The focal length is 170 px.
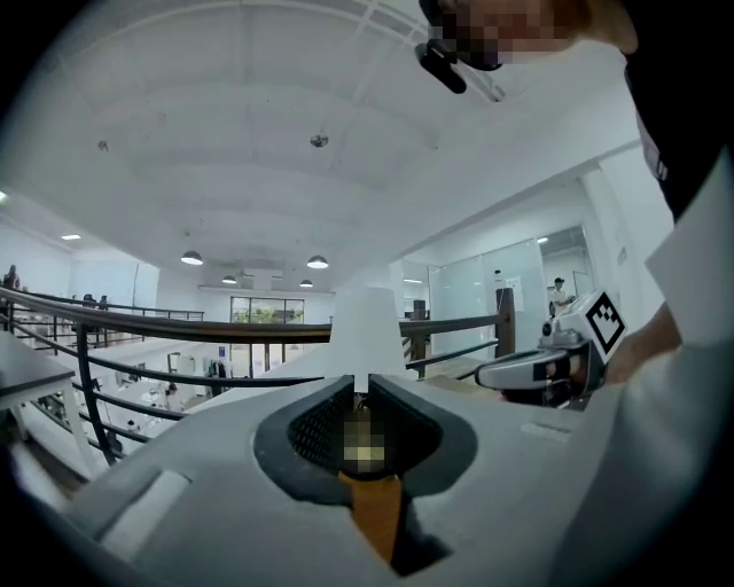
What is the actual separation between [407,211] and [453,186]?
1003 millimetres

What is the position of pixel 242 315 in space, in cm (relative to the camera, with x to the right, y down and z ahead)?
(-514.3, 98.7, 626.3)

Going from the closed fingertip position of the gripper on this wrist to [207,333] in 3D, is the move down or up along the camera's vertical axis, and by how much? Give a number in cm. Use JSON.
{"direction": "down", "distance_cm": 10.0}

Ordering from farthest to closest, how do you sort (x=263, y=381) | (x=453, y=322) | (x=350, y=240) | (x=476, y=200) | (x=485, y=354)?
1. (x=350, y=240)
2. (x=485, y=354)
3. (x=476, y=200)
4. (x=453, y=322)
5. (x=263, y=381)

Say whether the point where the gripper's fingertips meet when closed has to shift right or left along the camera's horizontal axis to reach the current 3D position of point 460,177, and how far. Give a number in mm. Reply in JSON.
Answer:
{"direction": "right", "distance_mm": 1213}

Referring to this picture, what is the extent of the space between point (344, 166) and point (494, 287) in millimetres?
3901

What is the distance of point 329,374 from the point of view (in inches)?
11.06

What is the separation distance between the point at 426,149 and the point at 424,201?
86.1 cm

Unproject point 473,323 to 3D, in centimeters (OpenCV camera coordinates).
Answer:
(77.8, 23.2, 113.7)

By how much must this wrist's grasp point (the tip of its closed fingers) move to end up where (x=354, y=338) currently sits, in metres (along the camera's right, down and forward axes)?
(-0.028, 0.028, 0.183)

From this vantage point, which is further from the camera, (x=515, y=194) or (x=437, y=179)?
(x=437, y=179)

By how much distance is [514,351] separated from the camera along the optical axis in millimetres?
1407

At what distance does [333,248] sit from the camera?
595.8 cm

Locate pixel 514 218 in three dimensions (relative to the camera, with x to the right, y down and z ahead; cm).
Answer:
(278.9, -139.6, 252.9)

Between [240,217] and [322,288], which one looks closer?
[240,217]

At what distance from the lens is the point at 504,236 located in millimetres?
2897

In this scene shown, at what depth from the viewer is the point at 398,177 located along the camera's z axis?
10.062 ft

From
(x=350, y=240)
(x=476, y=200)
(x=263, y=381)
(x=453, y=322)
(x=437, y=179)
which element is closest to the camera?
(x=263, y=381)

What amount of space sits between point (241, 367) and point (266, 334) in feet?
29.409

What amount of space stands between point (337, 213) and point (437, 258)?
2928mm

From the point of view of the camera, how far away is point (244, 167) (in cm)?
243.4

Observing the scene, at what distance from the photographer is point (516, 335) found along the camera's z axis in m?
2.728

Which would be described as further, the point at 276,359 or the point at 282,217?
the point at 276,359

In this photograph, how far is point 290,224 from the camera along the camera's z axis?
4.407 m

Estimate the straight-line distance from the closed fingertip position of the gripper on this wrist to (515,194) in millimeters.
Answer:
2146

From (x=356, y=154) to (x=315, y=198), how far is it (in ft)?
4.857

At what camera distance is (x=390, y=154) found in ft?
8.344
